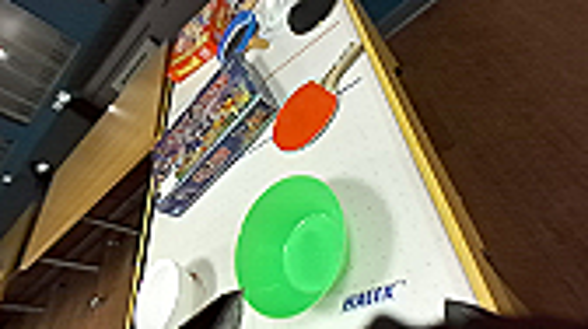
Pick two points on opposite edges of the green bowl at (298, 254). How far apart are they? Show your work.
Physical size ≈ 16.5 cm
Endpoints: (253, 209), (330, 286)
Apparent size = sqrt((330 - 253)^2 + (286 - 209)^2) = 109 px
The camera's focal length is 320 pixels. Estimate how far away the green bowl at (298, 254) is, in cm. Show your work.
Distance = focal length * physical size / apparent size = 320 * 16.5 / 109 = 48.4 cm
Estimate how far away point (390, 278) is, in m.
0.397
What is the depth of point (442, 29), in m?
1.492
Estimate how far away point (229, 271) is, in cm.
59.9
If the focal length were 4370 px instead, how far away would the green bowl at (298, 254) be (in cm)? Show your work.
Distance = focal length * physical size / apparent size = 4370 * 16.5 / 109 = 661.5 cm
